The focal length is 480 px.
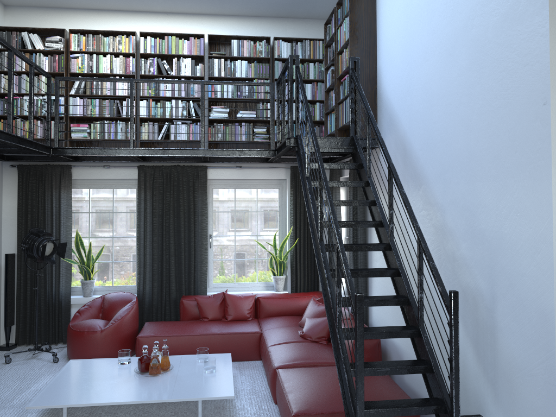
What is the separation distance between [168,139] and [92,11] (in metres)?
2.03

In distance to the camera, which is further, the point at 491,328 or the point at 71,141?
the point at 71,141

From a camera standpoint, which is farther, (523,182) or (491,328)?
(491,328)

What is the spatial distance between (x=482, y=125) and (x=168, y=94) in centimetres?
449

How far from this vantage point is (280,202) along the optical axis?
6.97 m

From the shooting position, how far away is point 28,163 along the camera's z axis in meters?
6.45

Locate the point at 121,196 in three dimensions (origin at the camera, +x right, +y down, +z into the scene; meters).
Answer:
(-2.19, 0.11, 6.73)

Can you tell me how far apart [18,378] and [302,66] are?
508cm

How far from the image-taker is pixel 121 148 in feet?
18.6

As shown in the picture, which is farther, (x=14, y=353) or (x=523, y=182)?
(x=14, y=353)

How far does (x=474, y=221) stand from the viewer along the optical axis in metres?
3.09

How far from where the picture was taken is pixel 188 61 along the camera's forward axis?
256 inches

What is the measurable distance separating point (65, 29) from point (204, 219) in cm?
309

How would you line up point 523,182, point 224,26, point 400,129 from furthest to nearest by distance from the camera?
point 224,26
point 400,129
point 523,182

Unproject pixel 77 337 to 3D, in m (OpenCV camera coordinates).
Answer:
(-2.32, 1.72, 5.59)

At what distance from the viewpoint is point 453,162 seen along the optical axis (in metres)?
3.36

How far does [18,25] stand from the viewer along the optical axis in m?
6.49

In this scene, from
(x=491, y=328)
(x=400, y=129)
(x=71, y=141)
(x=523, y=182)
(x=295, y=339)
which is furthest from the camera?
(x=71, y=141)

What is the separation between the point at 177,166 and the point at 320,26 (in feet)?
9.48

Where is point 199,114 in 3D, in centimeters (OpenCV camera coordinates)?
(-106, -101, 648)

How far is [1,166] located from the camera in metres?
6.38

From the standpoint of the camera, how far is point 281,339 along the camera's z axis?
5.25 meters

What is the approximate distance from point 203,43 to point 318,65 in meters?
1.61
